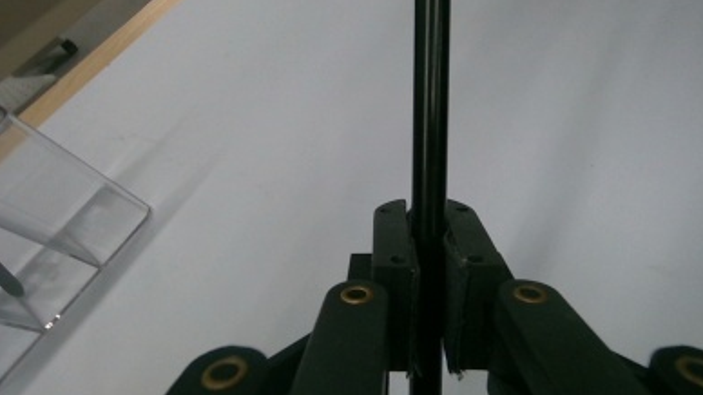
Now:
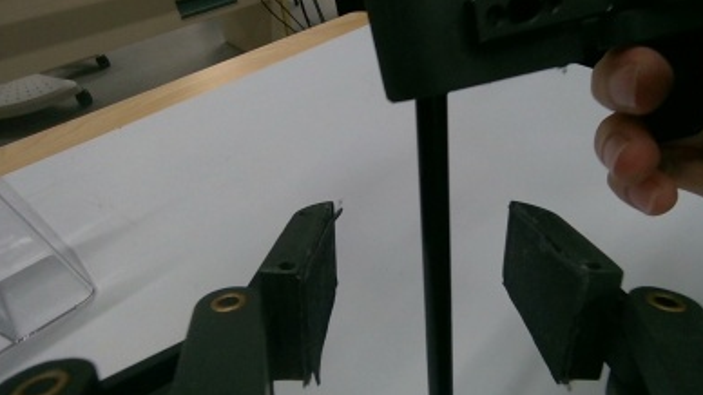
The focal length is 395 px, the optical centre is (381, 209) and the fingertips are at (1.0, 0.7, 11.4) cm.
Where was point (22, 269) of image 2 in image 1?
[79, 206]
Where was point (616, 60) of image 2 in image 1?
out of view
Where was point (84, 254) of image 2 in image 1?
[127, 182]
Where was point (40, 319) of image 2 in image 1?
[114, 244]
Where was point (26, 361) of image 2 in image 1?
[114, 284]
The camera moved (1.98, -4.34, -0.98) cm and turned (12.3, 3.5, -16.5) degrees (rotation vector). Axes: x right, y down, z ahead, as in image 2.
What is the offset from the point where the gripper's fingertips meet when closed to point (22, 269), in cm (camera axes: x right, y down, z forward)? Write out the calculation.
In image 1: (79, 206)
Lens distortion: small
With the camera's turn undone = (79, 206) rotated by (-12.3, -3.5, 16.5) degrees = (42, 198)
Shift in y = 198 - 269 = -71 px
Pixels from centre = 198 - 209 = -11 px
Depth = (focal length × move down - pixels from centre × move ahead) / shift = (395 × (-4.34) - (-11) × (-0.98)) / (-71) = (-1714.3 - 10.78) / (-71) = -1725.08 / (-71) = 24.3 cm
Right of the camera ≈ -22.3 cm
Down from the camera ≈ 3.7 cm
Offset = (right, down, depth) - fingertips = (-22.3, 3.7, 24.3) - (1.0, 0.7, 11.4) = (-23.3, 3.0, 12.9) cm
If I closed now, would that point be between the fingertips? no
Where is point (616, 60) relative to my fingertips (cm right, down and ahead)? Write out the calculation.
In image 1: out of view, so can't triangulate
Depth ≈ 10.7 cm
Right of the camera = (x - centre x) × depth / focal length = (616 - 381) × 10.7 / 395 = 6.4 cm
Down from the camera = (y - centre y) × depth / focal length = (60 - 209) × 10.7 / 395 = -4.0 cm
Offset = (right, down, depth) - fingertips = (6.4, -4.0, 10.7) - (1.0, 0.7, 11.4) = (5.4, -4.7, -0.7) cm
If I closed now, would that point be between the fingertips? no
